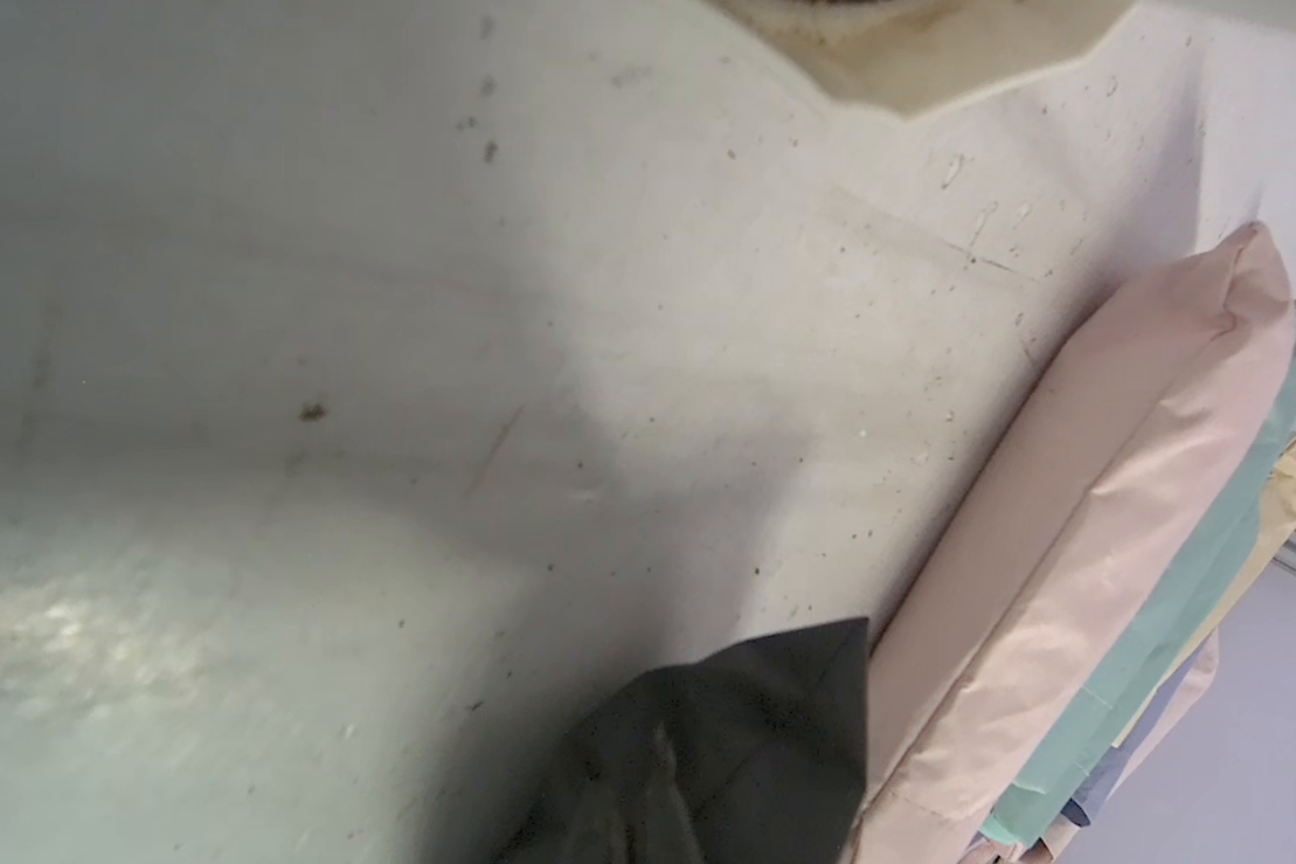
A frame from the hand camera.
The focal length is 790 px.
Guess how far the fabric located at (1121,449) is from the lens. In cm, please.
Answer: It's 17.6 cm away.
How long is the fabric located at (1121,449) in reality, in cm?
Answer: 16.2 cm.
